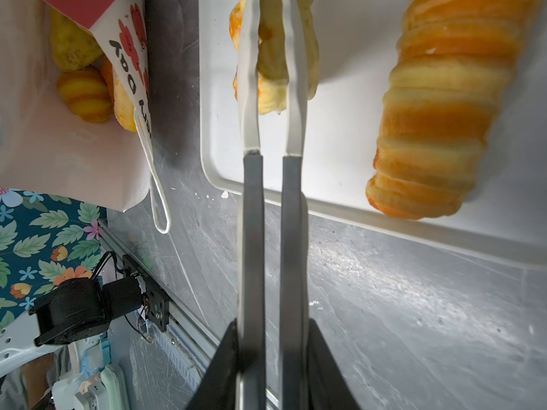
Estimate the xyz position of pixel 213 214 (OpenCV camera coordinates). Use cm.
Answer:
(-7.5, 1.2, 29.9)

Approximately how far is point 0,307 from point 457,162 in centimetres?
90.8

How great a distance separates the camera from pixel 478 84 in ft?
0.34

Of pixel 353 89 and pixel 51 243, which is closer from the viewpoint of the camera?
pixel 353 89

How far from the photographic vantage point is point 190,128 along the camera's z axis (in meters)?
0.31

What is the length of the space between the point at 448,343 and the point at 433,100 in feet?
0.46

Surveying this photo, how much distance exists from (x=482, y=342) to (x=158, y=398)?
0.59 meters

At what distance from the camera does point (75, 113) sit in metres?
0.33

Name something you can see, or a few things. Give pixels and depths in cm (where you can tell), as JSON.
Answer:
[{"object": "ridged loaf", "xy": [439, 115], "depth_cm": 11.2}, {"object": "white cord handle", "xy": [155, 198]}, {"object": "braided loaf", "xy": [270, 68]}]

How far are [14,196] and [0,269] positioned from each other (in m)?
0.17

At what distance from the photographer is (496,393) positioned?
0.14 metres

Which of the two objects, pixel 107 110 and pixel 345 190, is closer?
pixel 345 190

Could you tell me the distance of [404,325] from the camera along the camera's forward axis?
6.63 inches

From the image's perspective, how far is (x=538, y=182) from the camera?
0.11 metres

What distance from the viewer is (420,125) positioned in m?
0.12

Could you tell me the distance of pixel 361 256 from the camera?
0.18m

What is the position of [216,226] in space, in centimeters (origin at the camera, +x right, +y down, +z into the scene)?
(-7.2, 2.6, 29.8)

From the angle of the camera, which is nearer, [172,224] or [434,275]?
[434,275]
